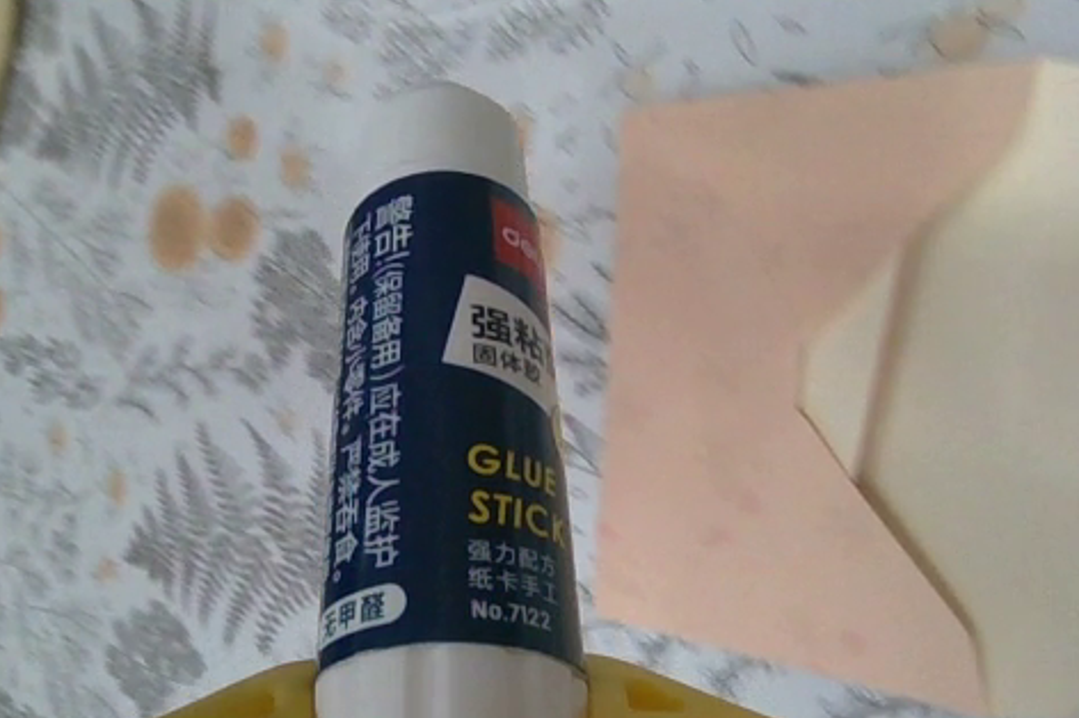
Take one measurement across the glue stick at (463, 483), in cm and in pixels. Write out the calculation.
True size ≈ 2.3 cm
Edges: (332, 483), (563, 483)
Apparent size = 563 - 332 = 231 px
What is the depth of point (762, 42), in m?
0.259
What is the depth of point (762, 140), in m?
0.256
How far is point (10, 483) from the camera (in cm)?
50.2
